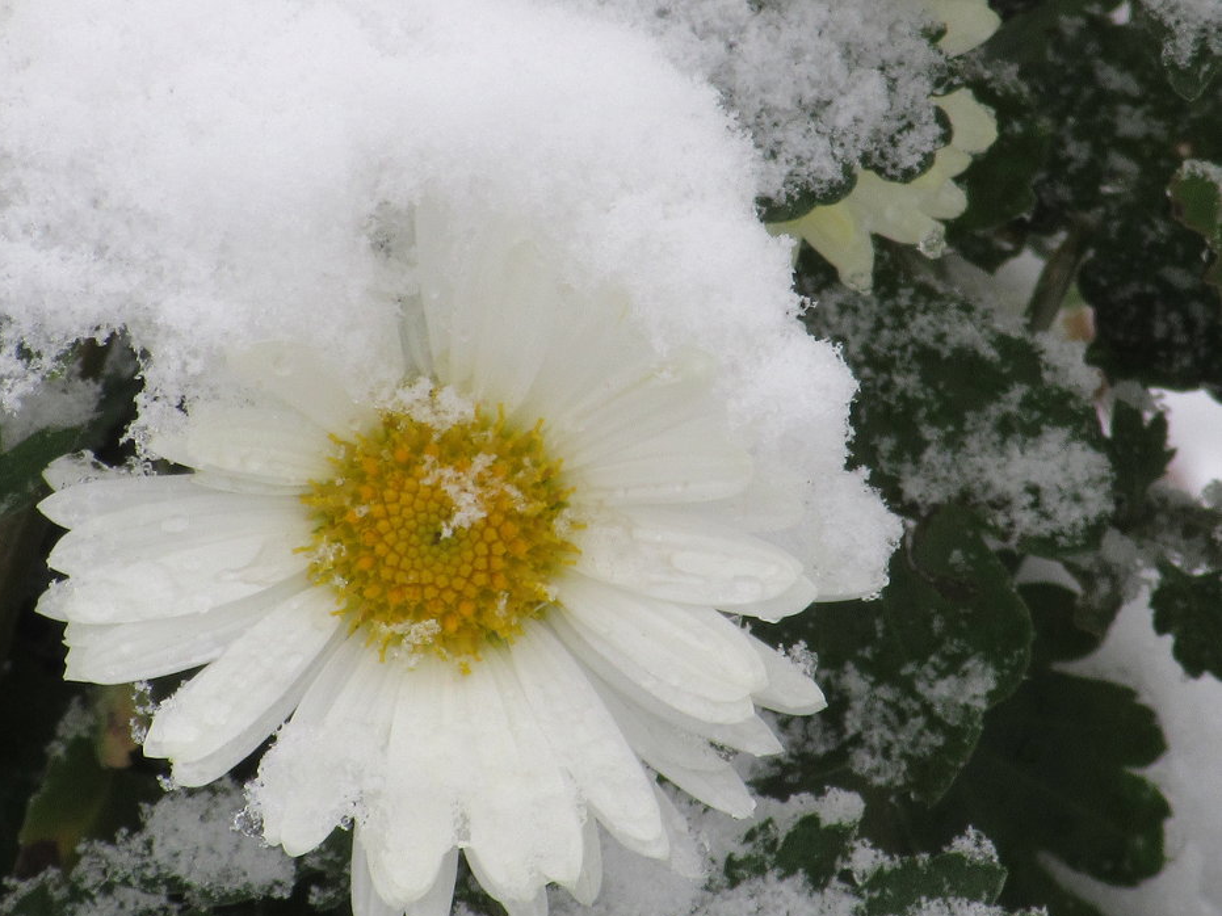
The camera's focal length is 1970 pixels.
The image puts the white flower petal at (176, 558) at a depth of 12 cm.
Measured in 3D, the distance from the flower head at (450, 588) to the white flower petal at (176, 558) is 2 cm.
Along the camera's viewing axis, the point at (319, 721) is 13 cm out.
